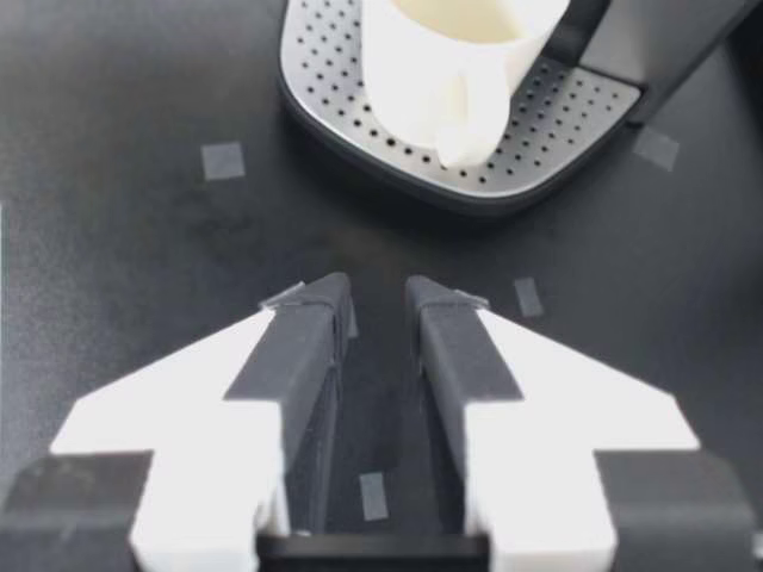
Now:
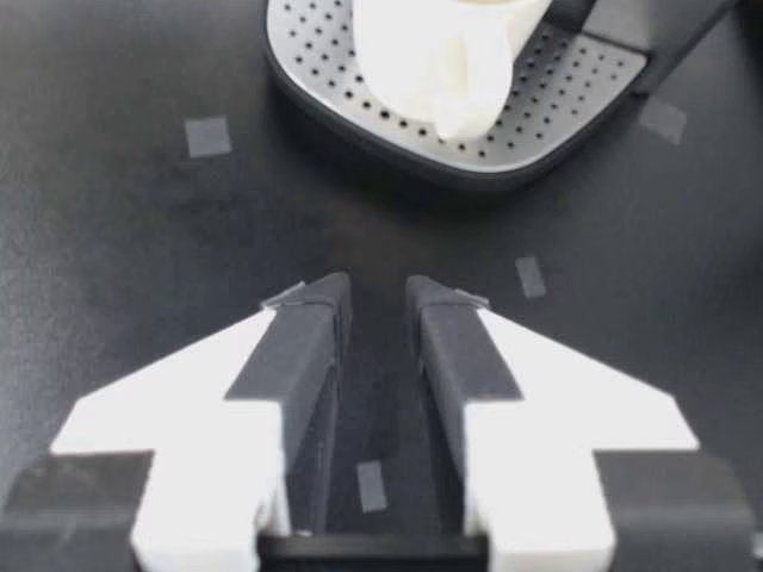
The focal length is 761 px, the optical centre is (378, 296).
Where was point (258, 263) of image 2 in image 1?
[268, 282]
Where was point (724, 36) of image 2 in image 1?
[714, 71]
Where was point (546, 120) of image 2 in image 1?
[544, 149]
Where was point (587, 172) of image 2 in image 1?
[583, 198]
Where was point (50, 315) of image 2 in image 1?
[71, 328]
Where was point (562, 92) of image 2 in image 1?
[559, 122]
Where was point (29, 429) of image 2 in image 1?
[49, 436]
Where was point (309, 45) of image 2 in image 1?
[320, 76]
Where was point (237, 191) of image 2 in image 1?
[250, 212]
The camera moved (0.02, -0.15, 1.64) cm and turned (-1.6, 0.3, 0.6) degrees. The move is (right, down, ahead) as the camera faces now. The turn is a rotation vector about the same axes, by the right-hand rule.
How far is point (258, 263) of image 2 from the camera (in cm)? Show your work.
In image 1: (268, 282)
Lens distortion: small
With the camera's turn undone = (268, 282) rotated by (1.6, -0.3, -0.6) degrees = (264, 262)
Disparity in x = 264 - 258 = 6 px, too small to triangulate
Depth by eye ≈ 33.5 cm
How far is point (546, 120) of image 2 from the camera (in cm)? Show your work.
In image 1: (544, 149)
Lens distortion: small
With the camera's turn undone = (544, 149) rotated by (1.6, -0.3, -0.6) degrees = (539, 125)
Disparity in x = 539 - 546 = -7 px, too small to triangulate
Depth by eye ≈ 33.9 cm
